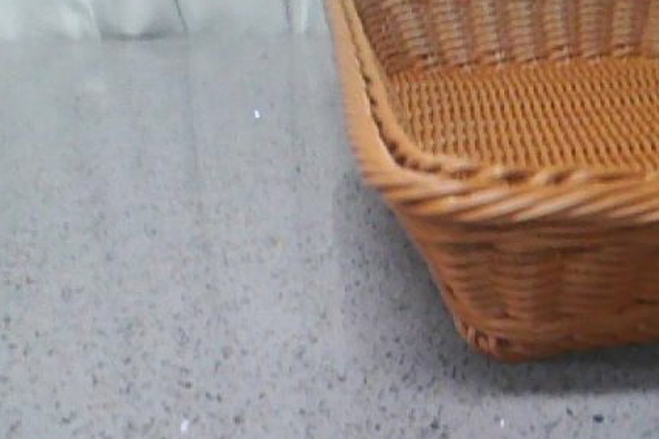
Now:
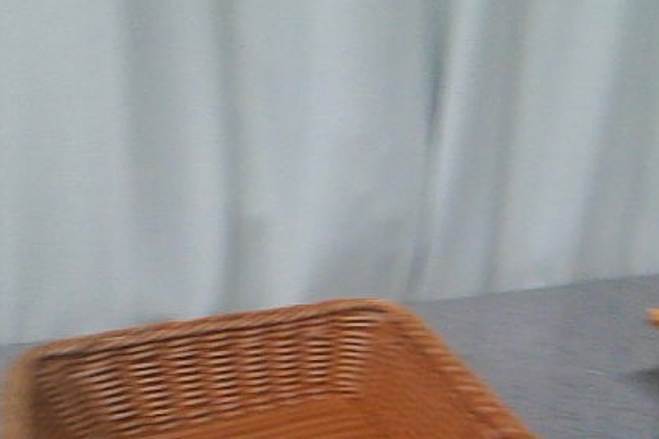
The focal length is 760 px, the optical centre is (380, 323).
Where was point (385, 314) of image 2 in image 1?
out of view
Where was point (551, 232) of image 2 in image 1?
out of view
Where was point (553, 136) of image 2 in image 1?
out of view
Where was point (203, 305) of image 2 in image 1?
hidden
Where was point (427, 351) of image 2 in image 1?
out of view
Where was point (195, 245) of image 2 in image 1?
out of view
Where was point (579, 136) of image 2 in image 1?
out of view
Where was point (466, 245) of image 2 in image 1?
out of view
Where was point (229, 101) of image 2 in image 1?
out of view
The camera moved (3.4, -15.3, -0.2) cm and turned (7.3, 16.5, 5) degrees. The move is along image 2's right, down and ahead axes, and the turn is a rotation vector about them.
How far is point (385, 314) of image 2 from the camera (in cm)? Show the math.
Match in image 1: out of view, so can't triangulate
Depth ≈ 49.9 cm
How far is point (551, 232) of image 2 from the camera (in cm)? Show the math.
Match in image 1: out of view, so can't triangulate
Depth ≈ 72.4 cm
